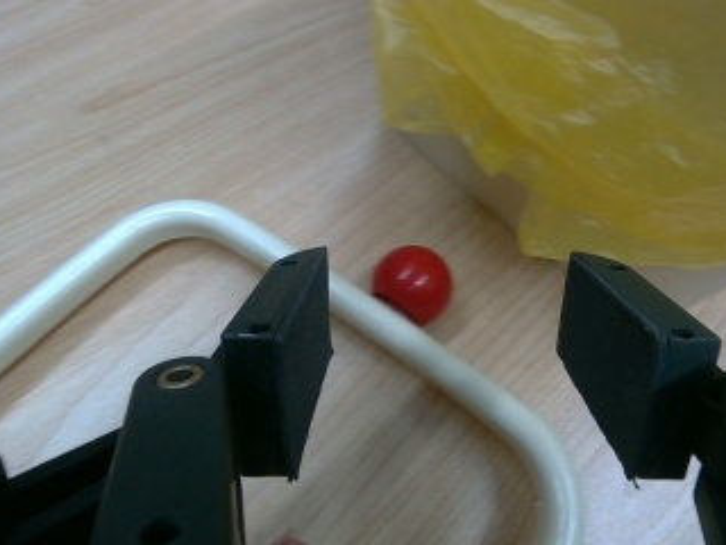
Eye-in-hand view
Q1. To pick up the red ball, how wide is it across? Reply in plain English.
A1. Around 0.023 m across.

